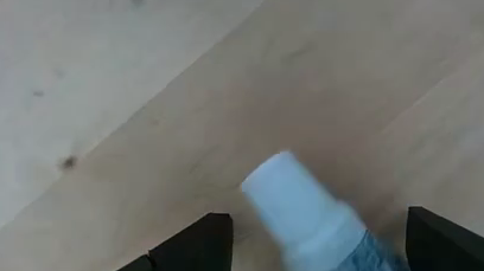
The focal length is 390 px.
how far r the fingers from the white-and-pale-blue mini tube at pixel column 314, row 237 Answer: around 0.3 inches
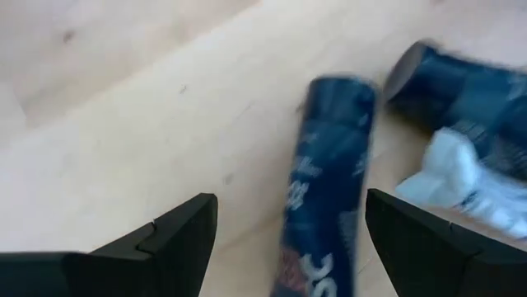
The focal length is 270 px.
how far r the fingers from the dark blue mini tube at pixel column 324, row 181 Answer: around 0.6 inches
